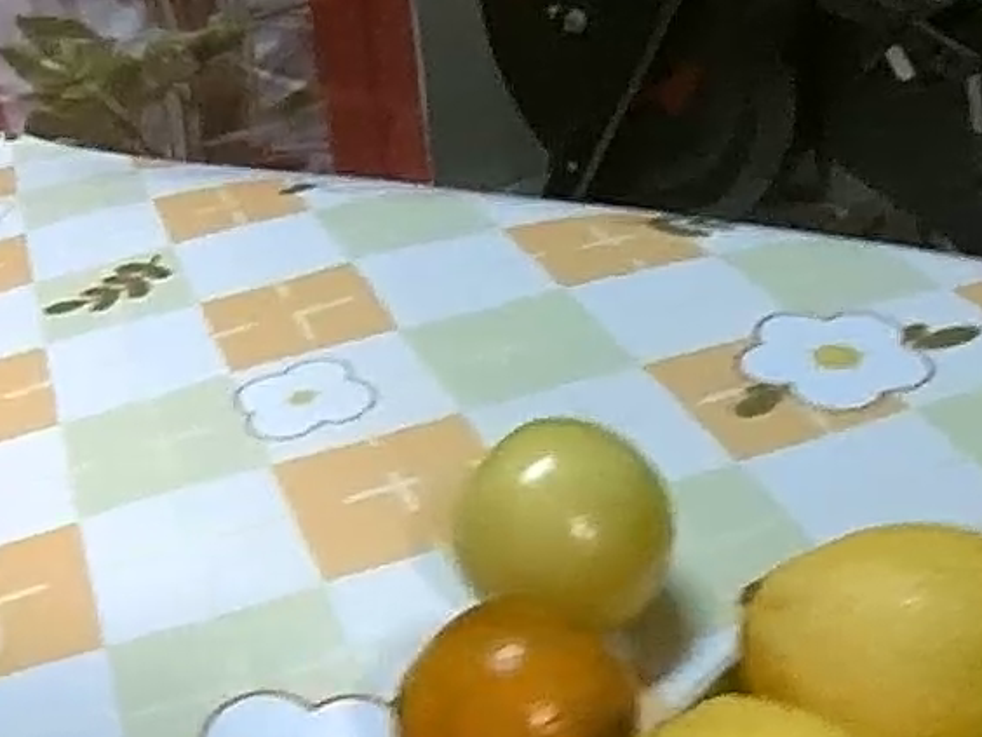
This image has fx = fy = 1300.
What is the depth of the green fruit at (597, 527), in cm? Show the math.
Physical span ~ 4.4 cm
Edge pixels: (465, 491), (670, 547)
Span in the image = sqrt((670 - 465)**2 + (547 - 491)**2) = 213 px
Depth = focal length * physical span / span in the image = 1300 * 4.4 / 213 = 26.9 cm
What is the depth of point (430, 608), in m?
0.298
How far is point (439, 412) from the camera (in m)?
0.361
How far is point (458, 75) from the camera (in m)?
1.486
